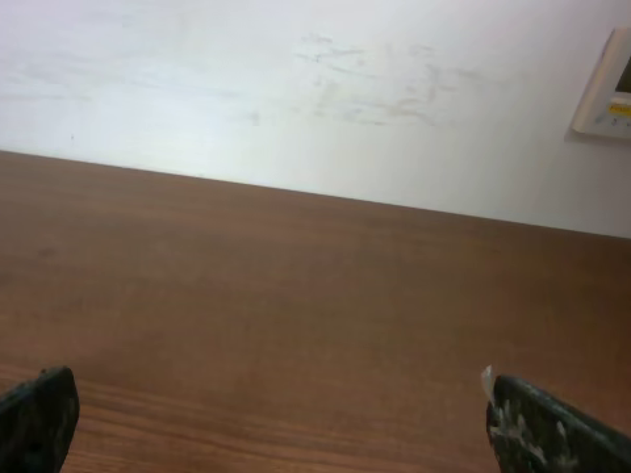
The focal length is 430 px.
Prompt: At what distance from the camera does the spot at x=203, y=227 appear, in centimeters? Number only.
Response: 49.7

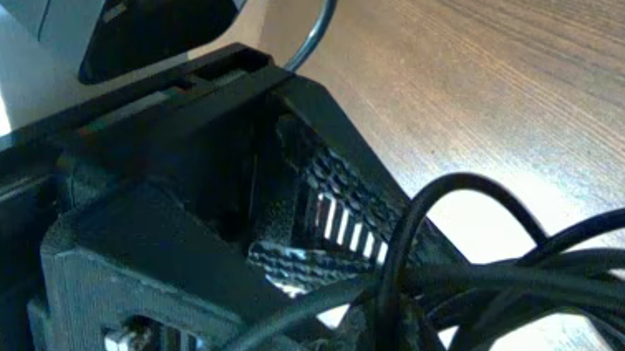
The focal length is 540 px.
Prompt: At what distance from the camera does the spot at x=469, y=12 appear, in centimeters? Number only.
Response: 35.2

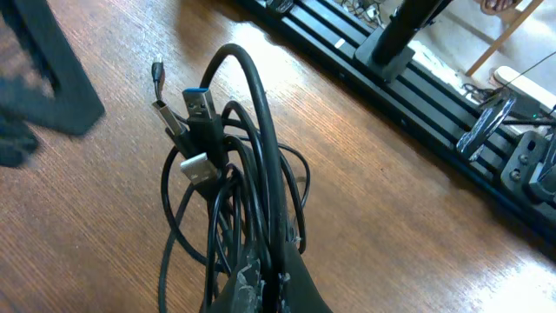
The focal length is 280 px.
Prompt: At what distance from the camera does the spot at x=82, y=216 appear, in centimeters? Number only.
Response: 22.6

